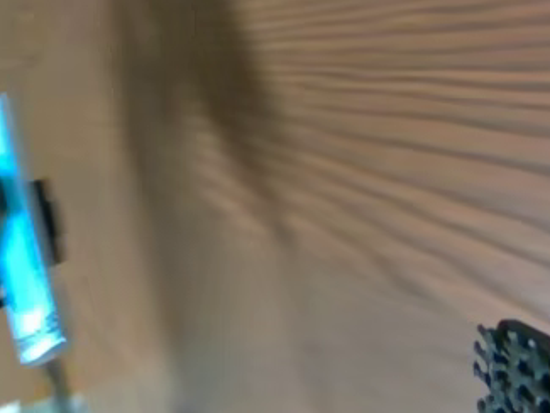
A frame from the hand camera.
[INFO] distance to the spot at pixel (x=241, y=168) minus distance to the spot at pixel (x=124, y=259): -24.2 cm.
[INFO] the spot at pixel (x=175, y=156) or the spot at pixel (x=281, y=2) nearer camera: The spot at pixel (x=281, y=2).
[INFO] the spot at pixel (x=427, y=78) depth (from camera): 21.5 cm.
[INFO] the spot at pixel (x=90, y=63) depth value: 57.3 cm.
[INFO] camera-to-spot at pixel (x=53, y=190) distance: 84.9 cm.
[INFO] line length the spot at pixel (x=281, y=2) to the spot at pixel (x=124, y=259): 38.3 cm.
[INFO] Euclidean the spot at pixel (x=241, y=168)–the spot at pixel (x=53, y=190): 61.0 cm.
